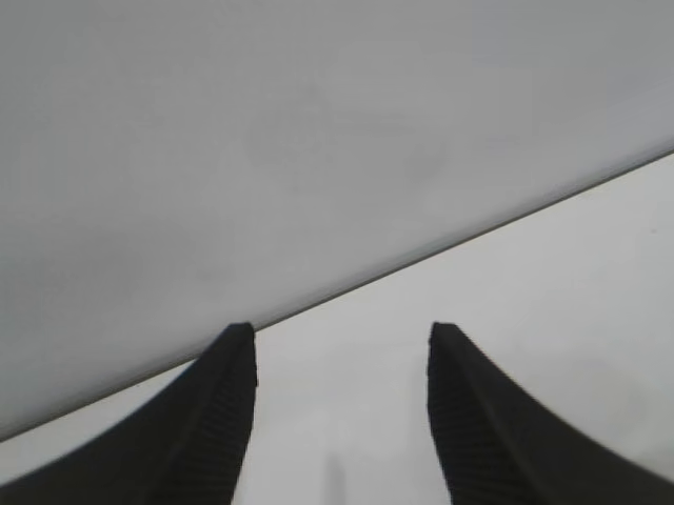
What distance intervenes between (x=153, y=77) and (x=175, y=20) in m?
0.023

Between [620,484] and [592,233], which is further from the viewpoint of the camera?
[592,233]

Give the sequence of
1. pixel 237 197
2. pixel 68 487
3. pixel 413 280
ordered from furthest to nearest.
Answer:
pixel 413 280
pixel 237 197
pixel 68 487

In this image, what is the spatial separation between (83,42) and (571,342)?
0.987 ft

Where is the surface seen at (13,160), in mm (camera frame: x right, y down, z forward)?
(-124, -29, 206)

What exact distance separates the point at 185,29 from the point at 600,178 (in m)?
0.379

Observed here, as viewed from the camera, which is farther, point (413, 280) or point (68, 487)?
point (413, 280)

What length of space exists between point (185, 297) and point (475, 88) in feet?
0.653

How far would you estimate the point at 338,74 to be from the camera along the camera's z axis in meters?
0.247

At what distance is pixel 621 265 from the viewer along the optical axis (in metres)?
0.380

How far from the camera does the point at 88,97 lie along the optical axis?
202 mm

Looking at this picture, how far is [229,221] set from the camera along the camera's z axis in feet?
0.921

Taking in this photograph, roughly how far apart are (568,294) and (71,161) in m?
0.300

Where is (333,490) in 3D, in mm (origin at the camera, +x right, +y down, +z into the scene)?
(-5, 128, 277)

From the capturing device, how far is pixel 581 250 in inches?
15.16

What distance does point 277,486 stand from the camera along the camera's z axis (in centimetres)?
27.8

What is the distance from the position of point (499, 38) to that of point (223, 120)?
0.151 metres

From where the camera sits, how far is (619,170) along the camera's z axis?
0.470m

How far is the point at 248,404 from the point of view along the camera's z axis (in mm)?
113

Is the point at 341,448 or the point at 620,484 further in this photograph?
the point at 341,448

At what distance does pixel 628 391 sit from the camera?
315mm

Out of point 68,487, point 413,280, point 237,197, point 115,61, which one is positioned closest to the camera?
point 68,487

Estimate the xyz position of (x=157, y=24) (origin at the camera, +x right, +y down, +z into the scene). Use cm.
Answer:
(-6.7, -7.7, 19.6)
